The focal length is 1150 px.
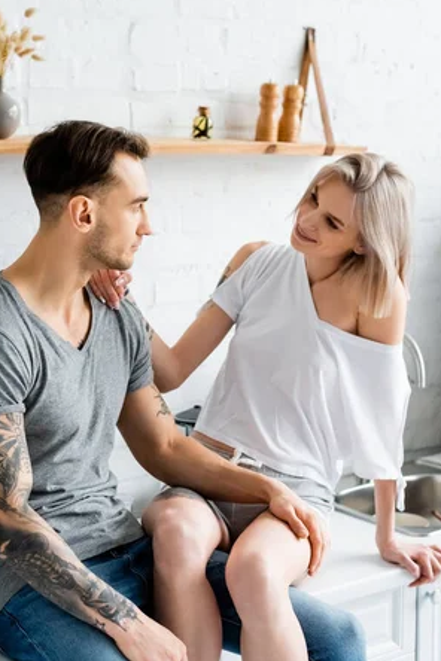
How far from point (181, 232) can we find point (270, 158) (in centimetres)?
33

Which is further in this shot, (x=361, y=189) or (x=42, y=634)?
(x=361, y=189)

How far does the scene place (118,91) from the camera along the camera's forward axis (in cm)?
259

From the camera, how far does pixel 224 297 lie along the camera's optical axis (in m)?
2.45

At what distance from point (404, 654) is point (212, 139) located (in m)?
1.24

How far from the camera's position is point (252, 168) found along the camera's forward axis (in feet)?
9.43

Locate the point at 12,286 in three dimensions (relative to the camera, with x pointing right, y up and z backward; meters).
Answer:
(-0.35, 0.07, -1.91)

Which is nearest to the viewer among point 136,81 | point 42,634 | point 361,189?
point 42,634

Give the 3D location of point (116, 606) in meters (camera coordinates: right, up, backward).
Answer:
(-0.16, -0.43, -1.80)

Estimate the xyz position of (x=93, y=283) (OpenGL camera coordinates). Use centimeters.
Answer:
(-23, 9, -212)

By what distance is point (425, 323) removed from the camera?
3361 mm

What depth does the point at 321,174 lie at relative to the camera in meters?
2.26

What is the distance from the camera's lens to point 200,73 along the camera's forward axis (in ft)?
8.95

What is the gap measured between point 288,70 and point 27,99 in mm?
747

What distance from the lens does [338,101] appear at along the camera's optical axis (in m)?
3.03

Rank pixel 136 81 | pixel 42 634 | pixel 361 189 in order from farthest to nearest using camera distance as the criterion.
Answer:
pixel 136 81 → pixel 361 189 → pixel 42 634

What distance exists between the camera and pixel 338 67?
9.87ft

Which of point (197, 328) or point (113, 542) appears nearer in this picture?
point (113, 542)

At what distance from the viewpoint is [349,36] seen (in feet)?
9.91

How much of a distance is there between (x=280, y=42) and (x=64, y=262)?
118cm

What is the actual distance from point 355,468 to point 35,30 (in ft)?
3.74

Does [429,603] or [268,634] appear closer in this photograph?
[268,634]

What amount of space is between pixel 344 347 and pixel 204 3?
95 cm
